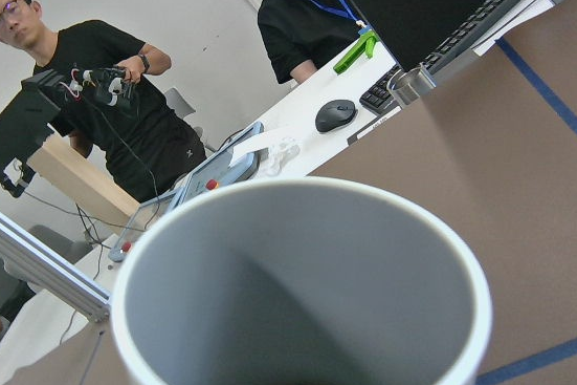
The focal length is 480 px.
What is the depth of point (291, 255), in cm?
14.9
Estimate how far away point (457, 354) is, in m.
0.109
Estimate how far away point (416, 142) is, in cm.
58.3
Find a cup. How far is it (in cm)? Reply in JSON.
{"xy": [267, 287], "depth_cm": 15.0}
